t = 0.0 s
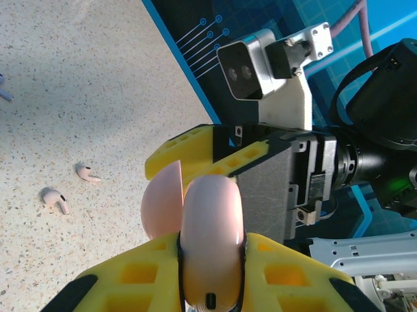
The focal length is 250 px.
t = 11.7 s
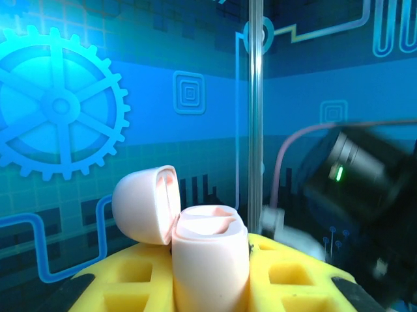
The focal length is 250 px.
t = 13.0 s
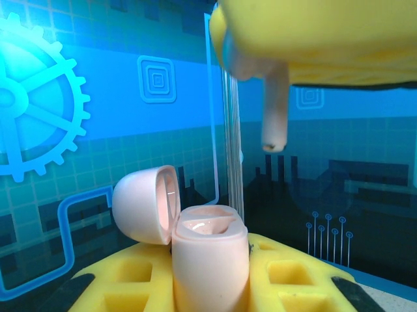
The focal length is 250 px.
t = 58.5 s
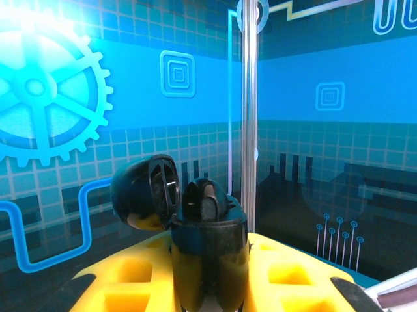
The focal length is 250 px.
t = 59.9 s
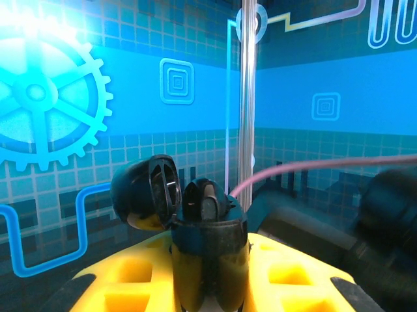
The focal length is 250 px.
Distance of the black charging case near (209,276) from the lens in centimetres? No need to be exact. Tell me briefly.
Around 6 cm.
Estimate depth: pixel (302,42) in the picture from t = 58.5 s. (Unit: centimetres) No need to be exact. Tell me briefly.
Approximately 71 cm.
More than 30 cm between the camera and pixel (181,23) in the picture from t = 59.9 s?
yes
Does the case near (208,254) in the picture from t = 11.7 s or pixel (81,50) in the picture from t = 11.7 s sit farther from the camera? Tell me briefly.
Pixel (81,50) in the picture from t = 11.7 s, I'd say.
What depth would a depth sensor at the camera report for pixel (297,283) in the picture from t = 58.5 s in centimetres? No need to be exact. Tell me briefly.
Approximately 7 cm.
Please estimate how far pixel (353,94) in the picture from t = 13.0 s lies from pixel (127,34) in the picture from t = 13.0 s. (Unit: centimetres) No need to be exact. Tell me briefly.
roughly 56 cm
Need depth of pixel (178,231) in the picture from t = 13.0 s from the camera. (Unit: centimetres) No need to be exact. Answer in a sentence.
Pixel (178,231) in the picture from t = 13.0 s sits about 7 cm away.
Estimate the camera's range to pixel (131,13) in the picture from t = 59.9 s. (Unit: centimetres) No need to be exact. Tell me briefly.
About 57 cm from the camera.
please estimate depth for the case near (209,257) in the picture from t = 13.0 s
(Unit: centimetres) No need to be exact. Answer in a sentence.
It's about 6 cm away.
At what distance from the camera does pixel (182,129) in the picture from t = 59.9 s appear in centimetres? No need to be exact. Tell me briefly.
71 cm or so.
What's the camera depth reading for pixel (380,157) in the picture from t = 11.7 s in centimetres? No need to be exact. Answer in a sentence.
That's 19 cm.
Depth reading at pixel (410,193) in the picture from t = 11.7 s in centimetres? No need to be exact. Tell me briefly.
19 cm or so.
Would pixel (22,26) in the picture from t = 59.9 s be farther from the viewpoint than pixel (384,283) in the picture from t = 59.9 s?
yes
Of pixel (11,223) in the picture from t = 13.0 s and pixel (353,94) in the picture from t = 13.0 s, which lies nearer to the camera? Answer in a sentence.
It looks like pixel (11,223) in the picture from t = 13.0 s is nearer.
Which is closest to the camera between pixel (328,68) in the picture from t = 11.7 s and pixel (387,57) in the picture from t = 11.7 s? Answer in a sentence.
The closer one is pixel (387,57) in the picture from t = 11.7 s.
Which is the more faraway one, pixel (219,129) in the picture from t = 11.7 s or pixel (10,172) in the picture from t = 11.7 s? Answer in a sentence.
Pixel (219,129) in the picture from t = 11.7 s is more distant.
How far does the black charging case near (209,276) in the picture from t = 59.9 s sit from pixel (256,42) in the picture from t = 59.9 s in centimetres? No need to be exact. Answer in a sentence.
That's roughly 87 cm.
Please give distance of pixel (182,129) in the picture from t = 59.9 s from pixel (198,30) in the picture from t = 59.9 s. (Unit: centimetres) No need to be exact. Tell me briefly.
About 28 cm.
